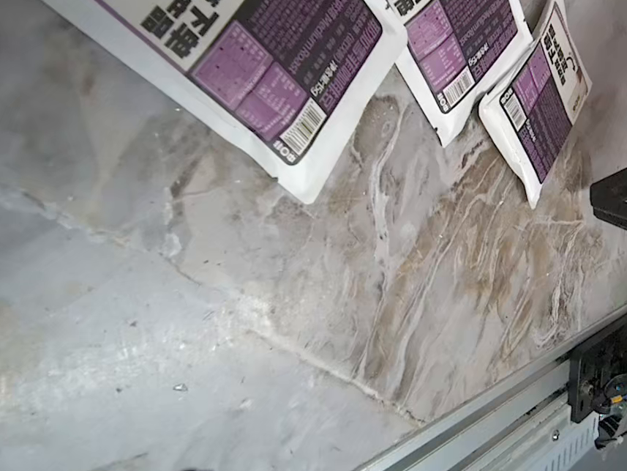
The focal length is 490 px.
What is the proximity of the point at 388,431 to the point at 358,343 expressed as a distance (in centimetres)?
6.2

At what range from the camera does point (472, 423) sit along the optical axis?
1.121ft

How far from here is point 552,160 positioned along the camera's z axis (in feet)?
1.075

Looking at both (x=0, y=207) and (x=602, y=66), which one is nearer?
(x=0, y=207)

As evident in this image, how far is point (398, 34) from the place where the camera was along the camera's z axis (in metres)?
0.244

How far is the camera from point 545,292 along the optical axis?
36.9 centimetres

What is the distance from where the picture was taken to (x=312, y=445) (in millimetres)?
268

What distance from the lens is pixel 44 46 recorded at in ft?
0.609

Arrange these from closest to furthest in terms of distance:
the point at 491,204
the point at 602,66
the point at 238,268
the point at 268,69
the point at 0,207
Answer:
1. the point at 0,207
2. the point at 268,69
3. the point at 238,268
4. the point at 491,204
5. the point at 602,66

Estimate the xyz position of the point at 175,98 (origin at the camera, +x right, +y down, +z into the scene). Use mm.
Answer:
(-47, -47, 202)

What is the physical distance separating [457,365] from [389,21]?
0.207m

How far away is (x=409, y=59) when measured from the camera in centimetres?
25.4

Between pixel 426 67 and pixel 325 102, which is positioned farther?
pixel 426 67

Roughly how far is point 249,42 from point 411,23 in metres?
0.089

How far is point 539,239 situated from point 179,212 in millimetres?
261

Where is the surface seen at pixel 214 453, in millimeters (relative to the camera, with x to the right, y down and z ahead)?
(-38, 88, 240)

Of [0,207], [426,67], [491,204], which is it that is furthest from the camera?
[491,204]

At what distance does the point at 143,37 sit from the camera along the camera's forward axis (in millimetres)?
190

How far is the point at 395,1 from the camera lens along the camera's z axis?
23.8cm

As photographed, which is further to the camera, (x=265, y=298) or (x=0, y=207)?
(x=265, y=298)

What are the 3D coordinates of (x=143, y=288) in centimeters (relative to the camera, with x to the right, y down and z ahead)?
(-5.9, 1.8, 21.4)

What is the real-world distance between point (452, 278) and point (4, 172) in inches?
8.69

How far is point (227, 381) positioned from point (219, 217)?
0.068 metres
